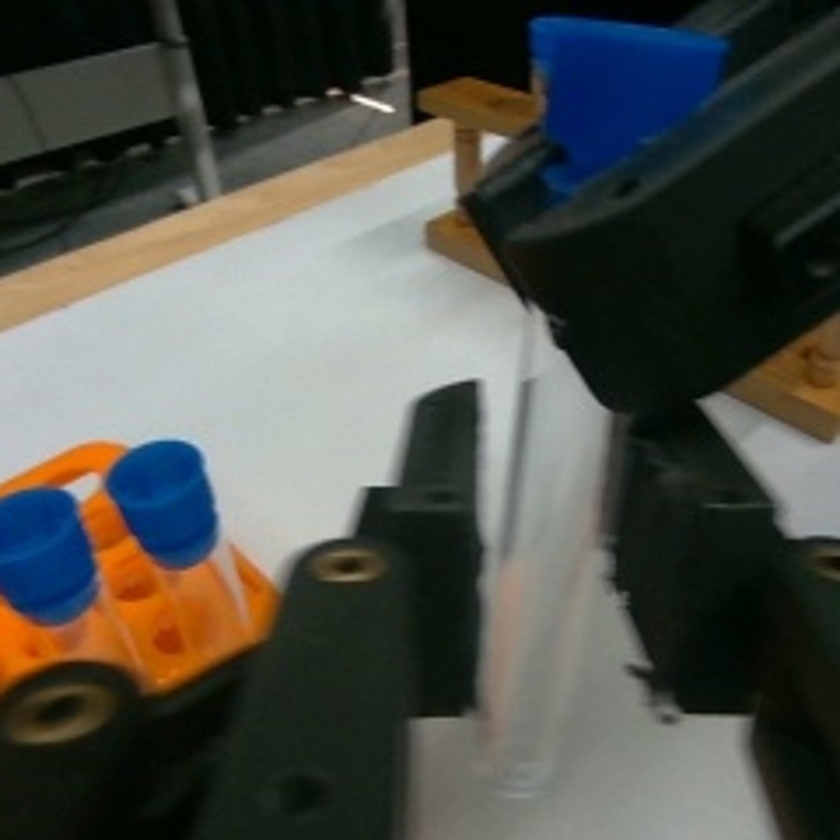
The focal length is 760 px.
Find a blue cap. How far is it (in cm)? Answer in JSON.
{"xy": [22, 537], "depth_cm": 11.7}
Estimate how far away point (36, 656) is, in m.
0.18
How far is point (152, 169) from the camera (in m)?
2.06
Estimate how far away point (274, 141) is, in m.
2.23
